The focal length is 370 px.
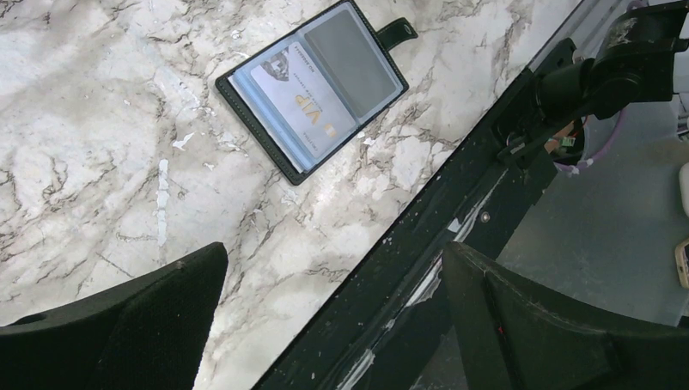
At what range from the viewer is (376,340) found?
344 mm

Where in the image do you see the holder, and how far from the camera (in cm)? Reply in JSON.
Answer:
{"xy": [349, 52], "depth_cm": 33.6}

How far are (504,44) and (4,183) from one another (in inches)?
19.19

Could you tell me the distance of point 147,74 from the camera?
274 mm

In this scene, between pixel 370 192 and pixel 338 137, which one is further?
pixel 370 192

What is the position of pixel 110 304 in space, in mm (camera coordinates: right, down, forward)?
(-52, 24, 83)

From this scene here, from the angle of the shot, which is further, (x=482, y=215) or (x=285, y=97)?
(x=482, y=215)

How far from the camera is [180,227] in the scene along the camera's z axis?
278 millimetres

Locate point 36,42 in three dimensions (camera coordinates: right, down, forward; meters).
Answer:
(-0.200, -0.099, 0.246)

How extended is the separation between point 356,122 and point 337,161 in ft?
0.126

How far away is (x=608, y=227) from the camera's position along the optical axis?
0.519 meters

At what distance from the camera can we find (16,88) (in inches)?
9.46

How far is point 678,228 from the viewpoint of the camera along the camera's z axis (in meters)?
0.606

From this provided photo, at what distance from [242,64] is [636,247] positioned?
60.9cm

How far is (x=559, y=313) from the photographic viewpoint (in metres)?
0.076

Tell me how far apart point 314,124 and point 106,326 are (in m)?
0.254

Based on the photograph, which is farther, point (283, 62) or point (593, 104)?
point (593, 104)

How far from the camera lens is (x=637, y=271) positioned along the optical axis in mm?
547
